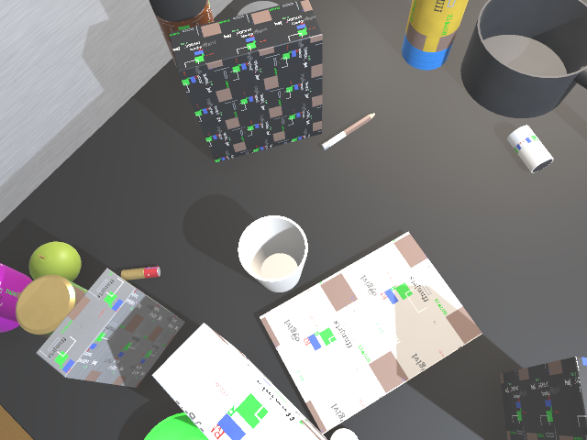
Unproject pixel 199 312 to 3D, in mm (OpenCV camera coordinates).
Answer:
(-125, 122, 617)

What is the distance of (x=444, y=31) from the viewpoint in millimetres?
675

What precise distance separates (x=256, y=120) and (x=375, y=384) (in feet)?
1.230

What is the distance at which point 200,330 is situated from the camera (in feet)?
1.292

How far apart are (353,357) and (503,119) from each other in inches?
16.78

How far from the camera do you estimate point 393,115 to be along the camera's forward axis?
720mm

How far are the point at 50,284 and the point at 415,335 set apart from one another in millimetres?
432

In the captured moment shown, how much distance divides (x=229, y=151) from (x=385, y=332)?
337 mm

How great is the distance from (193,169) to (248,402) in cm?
41.6

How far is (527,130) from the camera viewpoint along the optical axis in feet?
2.164

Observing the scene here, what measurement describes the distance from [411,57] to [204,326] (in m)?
0.558

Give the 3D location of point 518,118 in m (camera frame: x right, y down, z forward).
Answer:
(0.342, -0.154, 0.706)

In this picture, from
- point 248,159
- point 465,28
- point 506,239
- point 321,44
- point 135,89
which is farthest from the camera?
point 135,89

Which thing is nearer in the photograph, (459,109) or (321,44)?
(321,44)

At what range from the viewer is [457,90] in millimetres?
732

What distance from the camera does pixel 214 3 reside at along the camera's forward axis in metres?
0.999

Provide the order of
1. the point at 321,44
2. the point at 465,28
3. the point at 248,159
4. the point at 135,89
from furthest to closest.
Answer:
the point at 135,89 → the point at 465,28 → the point at 248,159 → the point at 321,44

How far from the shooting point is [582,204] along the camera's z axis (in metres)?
0.647

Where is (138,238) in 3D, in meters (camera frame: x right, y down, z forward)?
(-0.220, 0.027, 0.663)

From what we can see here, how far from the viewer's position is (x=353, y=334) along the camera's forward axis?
1.917 feet

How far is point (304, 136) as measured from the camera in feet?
2.313

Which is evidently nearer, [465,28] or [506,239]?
[506,239]

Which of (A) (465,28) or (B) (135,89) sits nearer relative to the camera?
(A) (465,28)
